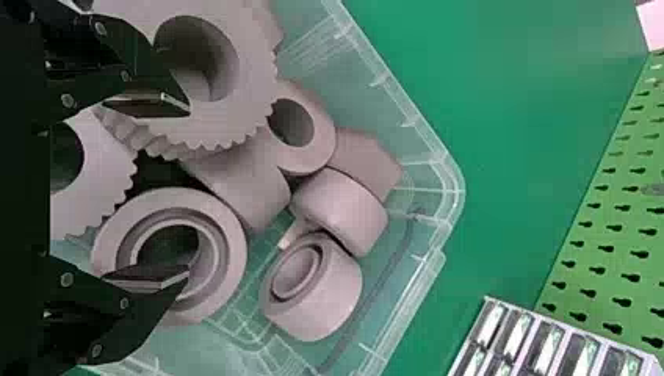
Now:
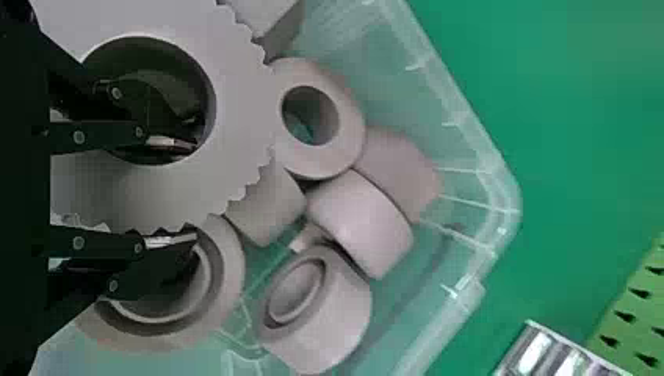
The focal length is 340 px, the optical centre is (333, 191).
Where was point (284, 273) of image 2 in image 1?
[279, 264]
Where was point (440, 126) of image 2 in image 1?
[399, 127]
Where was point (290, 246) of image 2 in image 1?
[278, 245]
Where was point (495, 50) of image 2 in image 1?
[432, 69]
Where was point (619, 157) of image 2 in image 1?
[538, 152]
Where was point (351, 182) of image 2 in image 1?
[331, 179]
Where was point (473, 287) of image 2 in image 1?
[437, 255]
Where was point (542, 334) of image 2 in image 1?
[497, 306]
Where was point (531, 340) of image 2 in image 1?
[488, 312]
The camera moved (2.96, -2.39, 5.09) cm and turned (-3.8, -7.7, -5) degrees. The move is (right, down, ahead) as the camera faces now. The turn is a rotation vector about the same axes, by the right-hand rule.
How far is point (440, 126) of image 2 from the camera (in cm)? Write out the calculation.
Same point in image 1: (399, 127)
Lens distortion: small
Without the rotation = (399, 127) rotated by (3.8, 7.7, 5) degrees = (456, 109)
Disparity in y = 109 - 126 = -17 px
Pixels from centre = 109 - 191 = -82 px
Depth = (focal length * move down - pixels from centre * move ahead) / disparity = (340 * (-2.39) - (-82) * 5.09) / (-17) = (-812.6 - (-417.38)) / (-17) = -395.22 / (-17) = 23.2 cm
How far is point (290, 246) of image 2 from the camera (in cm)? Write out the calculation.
Same point in image 1: (278, 245)
Lens distortion: small
Without the rotation = (278, 245) rotated by (3.8, 7.7, 5) degrees = (321, 219)
Disparity in x = 321 - 290 = 31 px
Pixels from centre = 321 - 333 = -12 px
Depth = (focal length * move right - pixels from centre * move ahead) / disparity = (340 * 2.96 - (-12) * 5.09) / 31 = (1006.4 - (-61.08)) / 31 = 1067.48 / 31 = 34.4 cm
